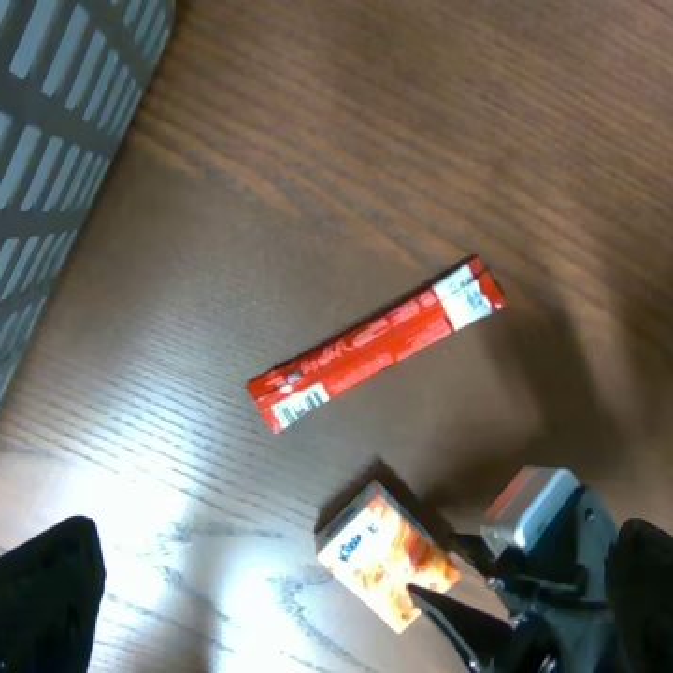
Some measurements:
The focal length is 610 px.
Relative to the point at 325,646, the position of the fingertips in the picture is higher.
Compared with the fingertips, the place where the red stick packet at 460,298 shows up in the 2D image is higher.
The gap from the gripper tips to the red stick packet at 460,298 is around 10.9 in.
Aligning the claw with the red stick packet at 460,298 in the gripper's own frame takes 2.6 in to the right and 2.6 in down.
